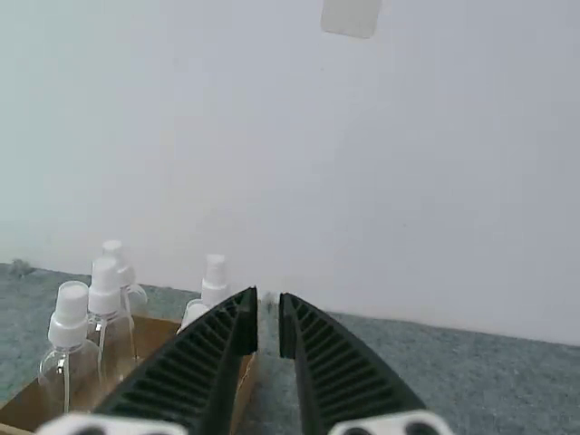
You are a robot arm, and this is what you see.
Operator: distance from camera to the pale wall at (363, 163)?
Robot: ~556 millimeters
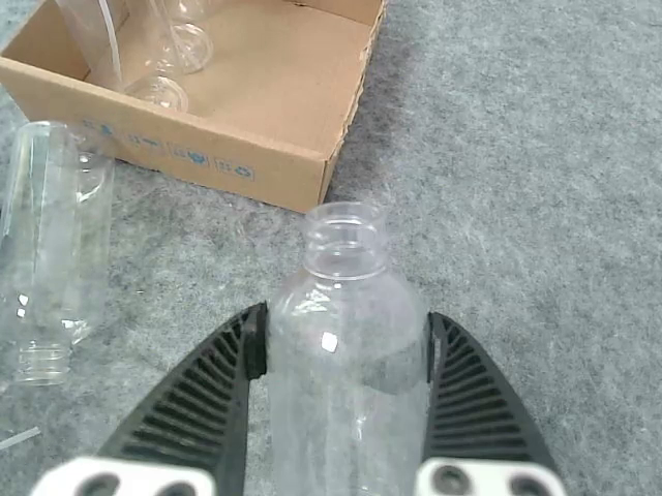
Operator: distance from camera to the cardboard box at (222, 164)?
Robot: ~227 millimeters
